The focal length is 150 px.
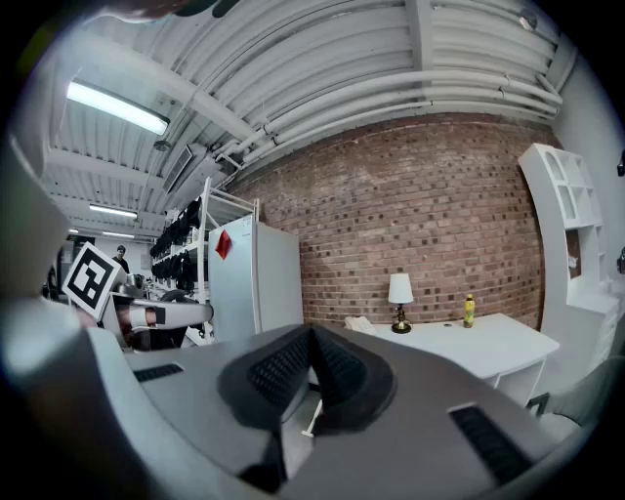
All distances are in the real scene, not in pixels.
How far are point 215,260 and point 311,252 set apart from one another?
2.509 feet

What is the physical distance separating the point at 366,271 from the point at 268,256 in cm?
72.2

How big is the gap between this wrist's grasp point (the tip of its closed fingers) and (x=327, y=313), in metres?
1.18

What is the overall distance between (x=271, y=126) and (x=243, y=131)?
49.8 centimetres

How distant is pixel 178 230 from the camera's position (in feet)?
3.91

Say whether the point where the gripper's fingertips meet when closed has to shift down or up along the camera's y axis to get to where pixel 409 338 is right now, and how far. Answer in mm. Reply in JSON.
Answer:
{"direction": "down", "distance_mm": 465}

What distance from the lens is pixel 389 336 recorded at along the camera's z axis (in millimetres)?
780

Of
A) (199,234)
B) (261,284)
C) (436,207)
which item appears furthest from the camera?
(199,234)

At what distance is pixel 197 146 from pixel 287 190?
1.36 metres

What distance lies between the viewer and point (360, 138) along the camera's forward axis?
46.77 inches

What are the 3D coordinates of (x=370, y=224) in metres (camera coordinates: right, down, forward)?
(0.433, -0.205, 1.094)

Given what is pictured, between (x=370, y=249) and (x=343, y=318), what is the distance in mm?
594

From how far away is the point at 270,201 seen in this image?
157.5 cm

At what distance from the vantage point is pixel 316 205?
1.31 m

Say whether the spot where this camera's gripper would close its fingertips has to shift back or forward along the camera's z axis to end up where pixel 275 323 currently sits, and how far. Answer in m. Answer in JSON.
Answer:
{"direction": "forward", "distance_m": 0.778}

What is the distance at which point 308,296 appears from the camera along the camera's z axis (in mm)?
1267

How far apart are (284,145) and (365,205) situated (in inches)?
41.39

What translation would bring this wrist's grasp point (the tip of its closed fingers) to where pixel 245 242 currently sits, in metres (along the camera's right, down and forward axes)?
(-0.386, -0.097, 0.682)

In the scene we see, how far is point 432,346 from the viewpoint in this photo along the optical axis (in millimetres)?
563

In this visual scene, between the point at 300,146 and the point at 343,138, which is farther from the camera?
the point at 300,146

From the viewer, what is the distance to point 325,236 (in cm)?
124.6

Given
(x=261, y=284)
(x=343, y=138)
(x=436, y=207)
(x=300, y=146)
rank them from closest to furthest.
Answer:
(x=261, y=284)
(x=436, y=207)
(x=343, y=138)
(x=300, y=146)

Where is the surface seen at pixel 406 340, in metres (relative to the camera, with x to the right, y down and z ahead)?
(0.530, 0.519, 0.690)

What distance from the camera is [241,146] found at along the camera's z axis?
51.14 inches

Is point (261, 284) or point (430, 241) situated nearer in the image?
point (261, 284)

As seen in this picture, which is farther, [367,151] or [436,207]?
[367,151]

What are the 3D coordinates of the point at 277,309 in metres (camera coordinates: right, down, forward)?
(-0.246, 0.390, 0.924)
